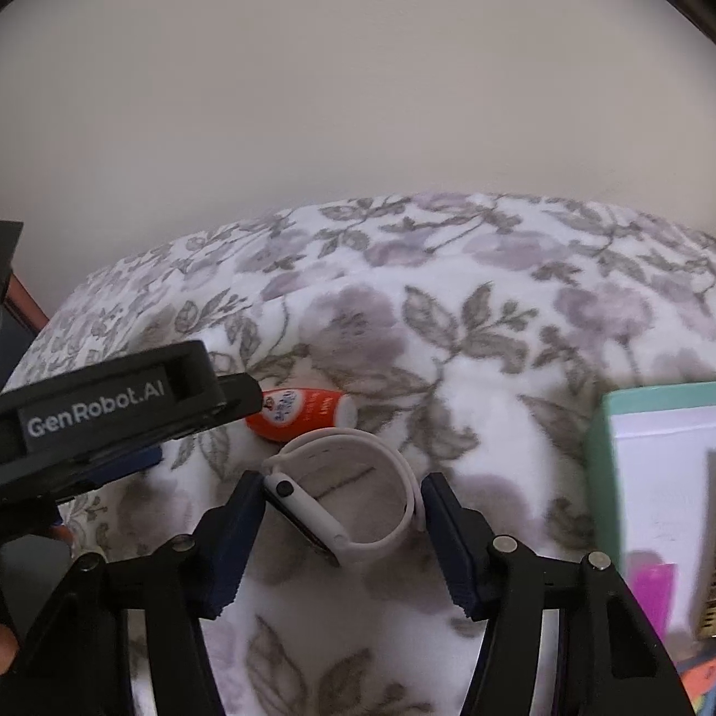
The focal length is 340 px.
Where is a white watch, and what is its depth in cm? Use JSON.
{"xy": [313, 451], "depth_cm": 13.1}
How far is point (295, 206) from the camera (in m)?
0.349
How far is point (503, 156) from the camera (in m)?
0.228
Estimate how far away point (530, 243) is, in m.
0.196
